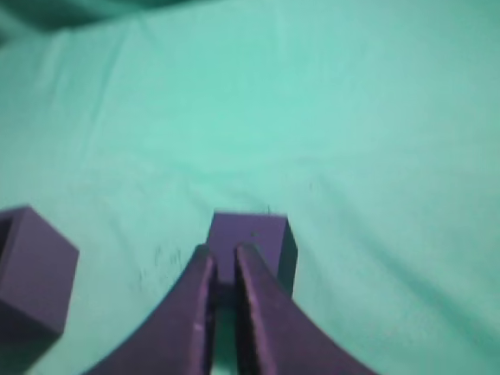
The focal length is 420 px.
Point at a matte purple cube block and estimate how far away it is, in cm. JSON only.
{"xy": [10, 264], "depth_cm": 29.2}
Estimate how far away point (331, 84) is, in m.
0.422
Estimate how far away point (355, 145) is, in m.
0.368
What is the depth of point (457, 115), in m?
0.359
